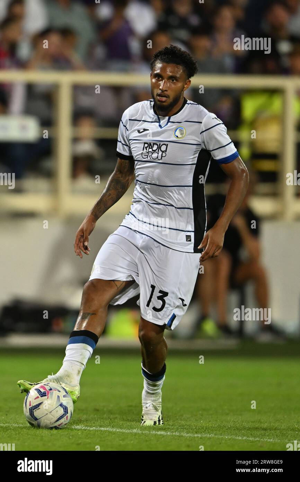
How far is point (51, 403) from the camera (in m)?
4.895
